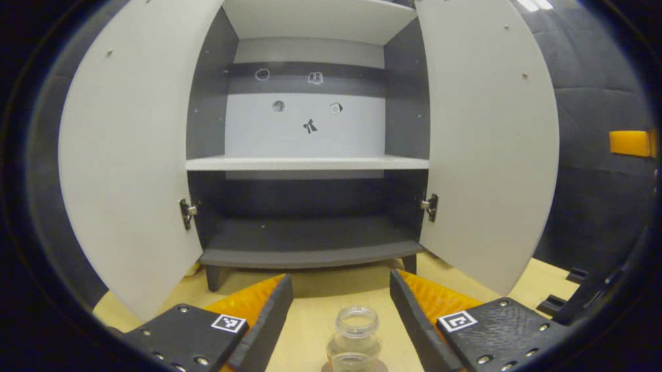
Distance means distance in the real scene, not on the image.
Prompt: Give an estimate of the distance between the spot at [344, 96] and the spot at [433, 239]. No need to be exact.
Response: Best guess: 0.53 m.

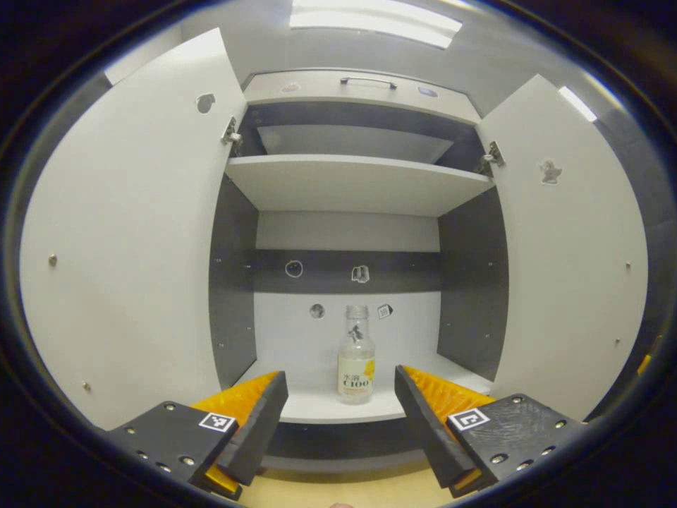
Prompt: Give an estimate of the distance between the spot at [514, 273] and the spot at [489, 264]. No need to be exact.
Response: Best guess: 0.08 m.

